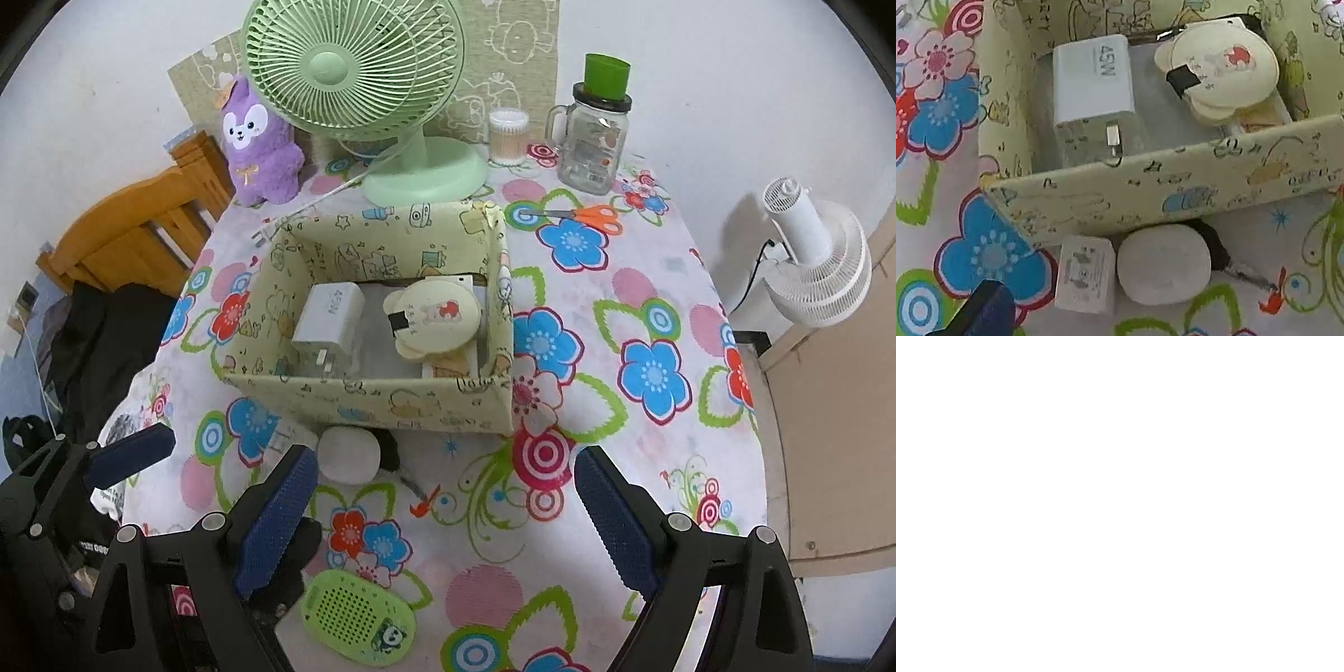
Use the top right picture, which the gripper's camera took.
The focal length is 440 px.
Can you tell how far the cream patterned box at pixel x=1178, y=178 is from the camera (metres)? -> 0.199 m
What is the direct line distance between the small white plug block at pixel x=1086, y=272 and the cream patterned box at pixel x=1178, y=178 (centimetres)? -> 7.0 cm
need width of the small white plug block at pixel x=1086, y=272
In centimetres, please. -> 3.0 cm
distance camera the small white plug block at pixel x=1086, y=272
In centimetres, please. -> 21.6 cm
